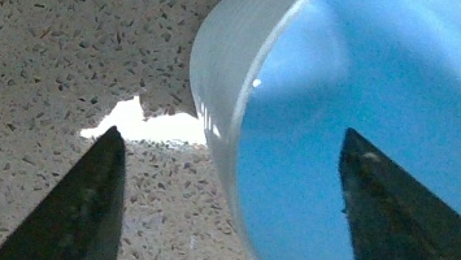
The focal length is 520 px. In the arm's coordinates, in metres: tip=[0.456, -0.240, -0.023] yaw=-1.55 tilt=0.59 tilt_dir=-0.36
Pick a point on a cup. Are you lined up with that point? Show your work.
Cup: pixel (440, 44)
Where the gripper would land: (223, 162)
Error right in the picture ≈ 0.065 m
Error up in the picture ≈ 0.026 m
Picture right, in the arm's axes = (cos(yaw), sin(yaw)) = (cos(-1.55), sin(-1.55)) = (0.021, -1.000)
Picture up, in the arm's axes = (-sin(yaw), cos(yaw)) = (1.000, 0.021)
Move = error right · picture right + error up · picture up = 0.065 · (0.021, -1.000) + 0.026 · (1.000, 0.021) = (0.027, -0.064) m
Target = tip + move = (0.456, -0.240) + (0.027, -0.064) = (0.483, -0.304) m
Length of the move = √(0.027² + (-0.064)²) = 0.069 m
Lined up (within 0.02 m)? 0.069 ≥ 0.02, so no
